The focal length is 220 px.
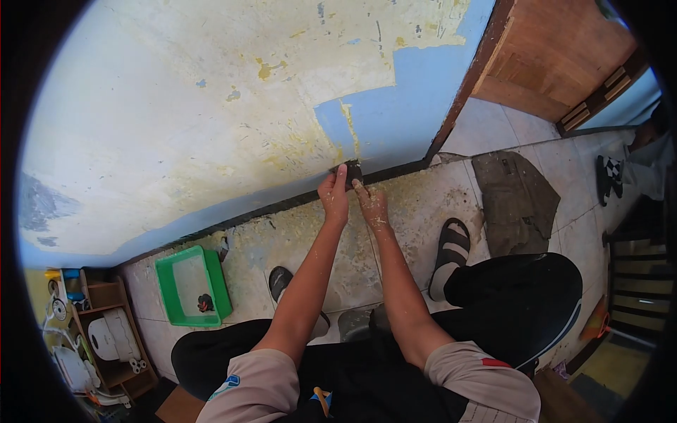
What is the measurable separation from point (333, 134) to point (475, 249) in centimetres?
61.0

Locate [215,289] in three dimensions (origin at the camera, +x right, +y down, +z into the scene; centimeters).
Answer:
(-48.5, 27.4, 63.3)

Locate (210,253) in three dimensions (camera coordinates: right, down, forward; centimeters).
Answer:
(-53.5, 15.5, 69.1)

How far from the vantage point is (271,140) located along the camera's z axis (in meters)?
0.31

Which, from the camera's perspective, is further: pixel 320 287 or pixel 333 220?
pixel 333 220

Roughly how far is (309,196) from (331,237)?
10.52 inches

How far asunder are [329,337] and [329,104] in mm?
714

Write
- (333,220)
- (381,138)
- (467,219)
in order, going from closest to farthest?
(381,138), (333,220), (467,219)

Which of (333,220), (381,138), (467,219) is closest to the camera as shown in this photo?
(381,138)

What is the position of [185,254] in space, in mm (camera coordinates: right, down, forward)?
(-633, 158, 640)

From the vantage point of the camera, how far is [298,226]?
0.73 metres

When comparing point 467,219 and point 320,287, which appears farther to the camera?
point 467,219

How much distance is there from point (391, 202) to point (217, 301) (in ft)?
2.31

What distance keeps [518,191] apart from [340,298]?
762 millimetres

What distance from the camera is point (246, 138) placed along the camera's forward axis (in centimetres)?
27.8

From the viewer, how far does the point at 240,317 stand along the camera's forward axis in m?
0.72

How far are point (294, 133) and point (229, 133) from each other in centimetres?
9.9

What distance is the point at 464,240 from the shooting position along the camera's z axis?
620mm

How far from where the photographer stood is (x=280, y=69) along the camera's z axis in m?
0.18

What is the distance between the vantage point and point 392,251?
0.48 m

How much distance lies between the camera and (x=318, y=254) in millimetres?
435

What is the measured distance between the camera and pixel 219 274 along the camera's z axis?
2.288 feet
